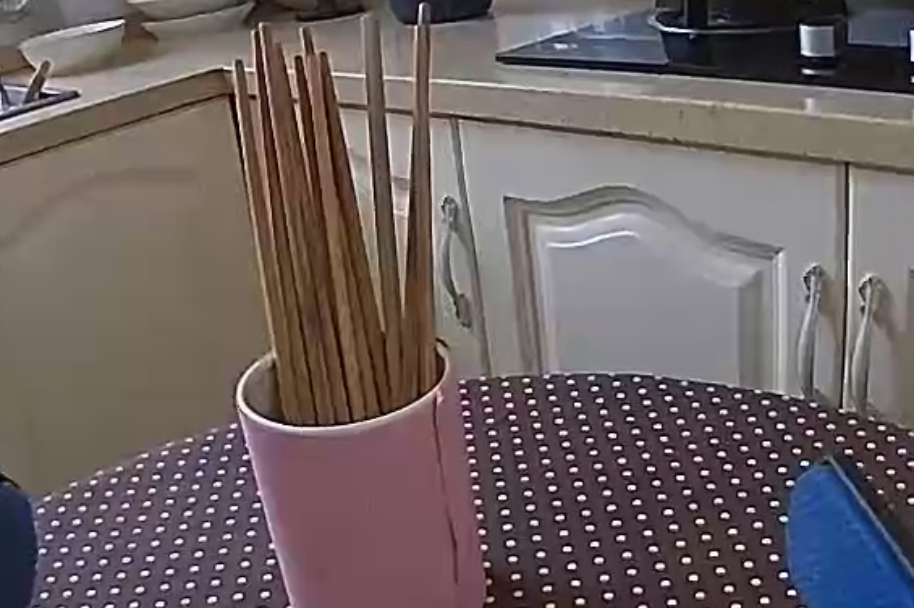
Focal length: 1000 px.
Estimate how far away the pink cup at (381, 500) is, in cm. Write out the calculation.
Physical size ~ 7.7 cm
Endpoints: (267, 520), (473, 485)
Apparent size = sqrt((473 - 267)**2 + (520 - 485)**2) = 209 px
Distance from the camera = focal length * physical size / apparent size = 1000 * 7.7 / 209 = 36.8 cm
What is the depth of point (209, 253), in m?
1.278
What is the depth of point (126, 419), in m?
1.226
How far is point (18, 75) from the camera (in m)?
1.455
